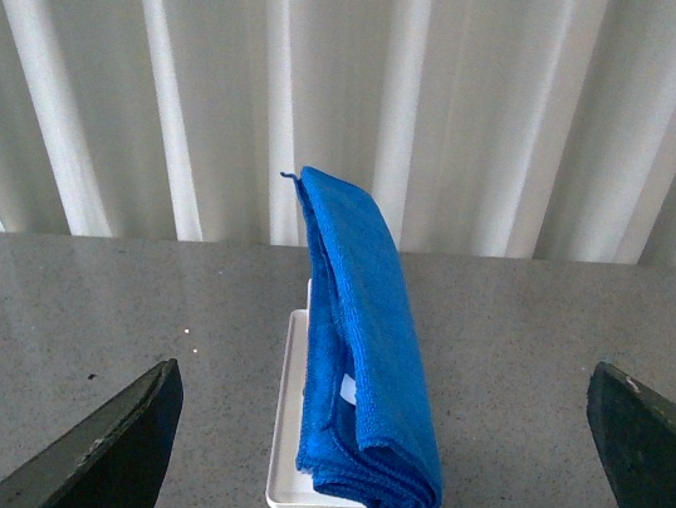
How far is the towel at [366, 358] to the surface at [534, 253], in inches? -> 22.6 inches
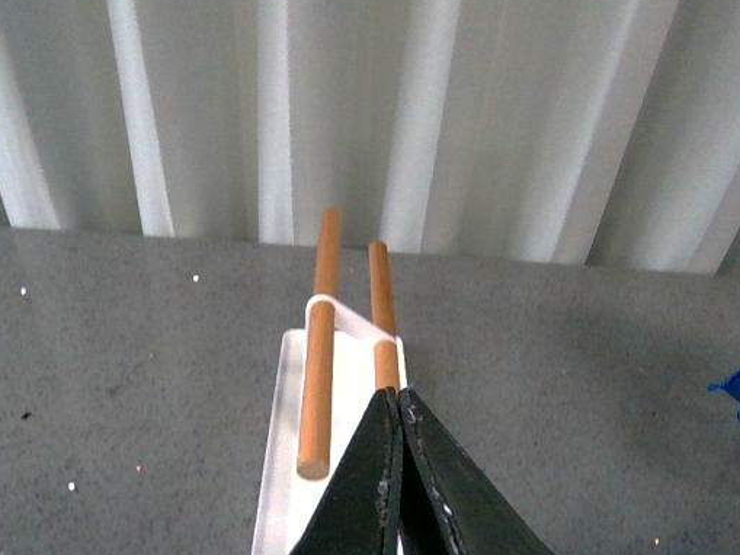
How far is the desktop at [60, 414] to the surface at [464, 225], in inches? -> 18.5 inches
